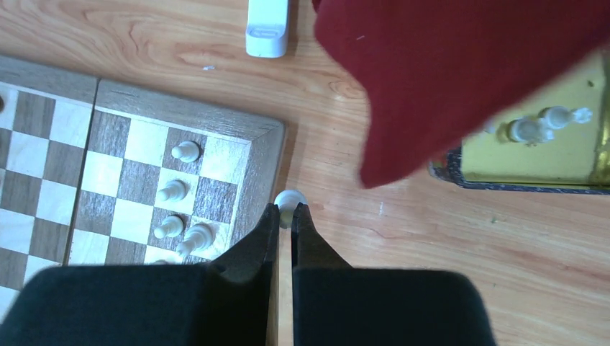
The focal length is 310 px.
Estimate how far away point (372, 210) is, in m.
0.251
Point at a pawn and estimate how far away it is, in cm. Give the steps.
Pixel: (185, 151)
Edges: (176, 146), (198, 157)
Size in pixels = √((198 - 176)² + (157 - 146)²) = 25 px
Physical size ≈ 1.8 cm
Distance = focal length × physical size / size in pixels = 310 × 1.8 / 25 = 22.3 cm
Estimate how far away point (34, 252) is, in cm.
23.8
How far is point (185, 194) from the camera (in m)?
0.230
